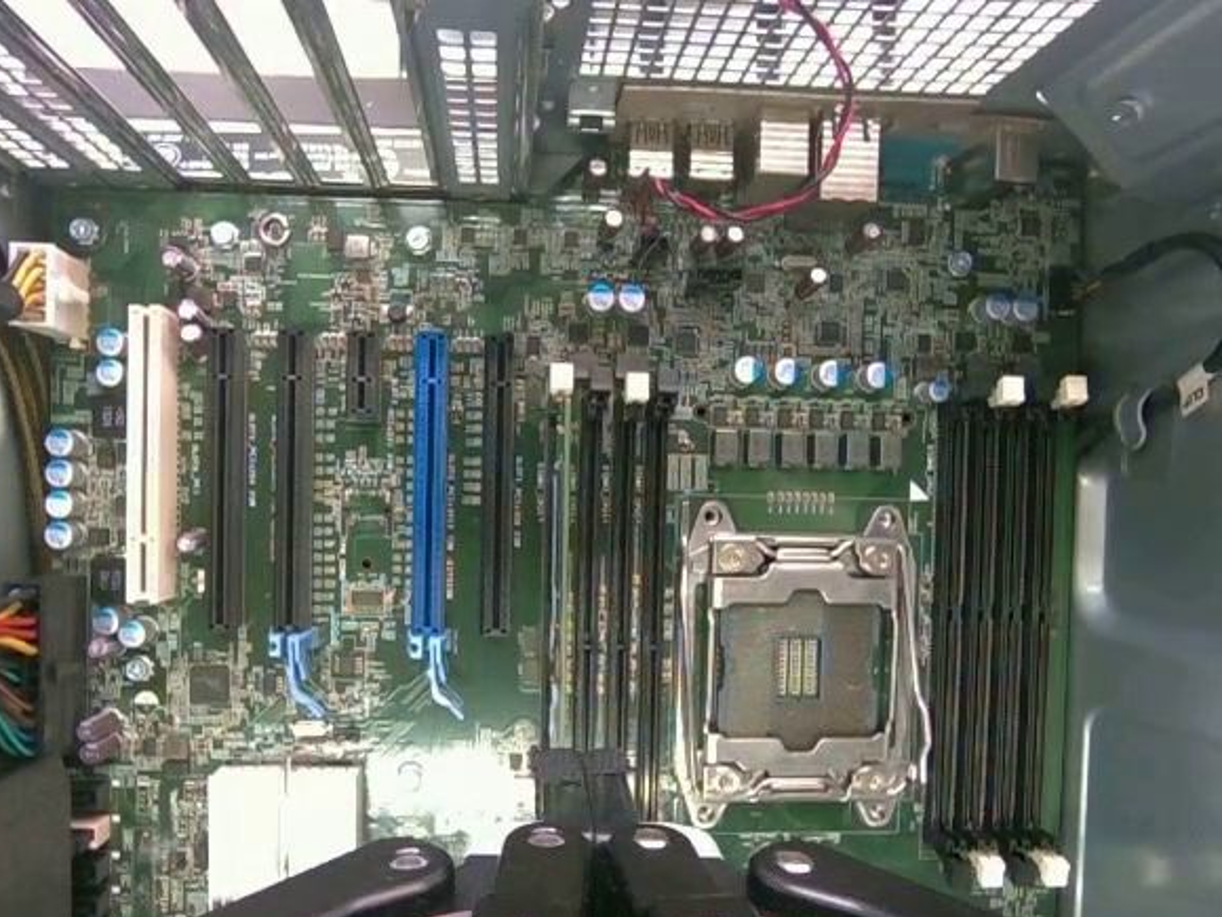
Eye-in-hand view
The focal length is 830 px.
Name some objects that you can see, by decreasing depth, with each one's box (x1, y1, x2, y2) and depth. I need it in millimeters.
1. black RAM slot: [927, 405, 1058, 854], 264 mm
2. black RAM slot: [636, 394, 674, 822], 260 mm
3. black RAM slot: [539, 411, 563, 748], 258 mm
4. black RAM slot: [571, 390, 609, 750], 258 mm
5. black RAM slot: [605, 398, 645, 750], 255 mm
6. black RAM slot: [480, 335, 516, 637], 253 mm
7. black RAM slot: [274, 329, 316, 628], 253 mm
8. black RAM slot: [346, 331, 381, 424], 248 mm
9. blue PCIe slot: [407, 331, 464, 719], 248 mm
10. black RAM slot: [206, 329, 249, 630], 246 mm
11. white power connector: [8, 242, 91, 350], 233 mm
12. colorful wire bundle: [4, 249, 46, 318], 221 mm

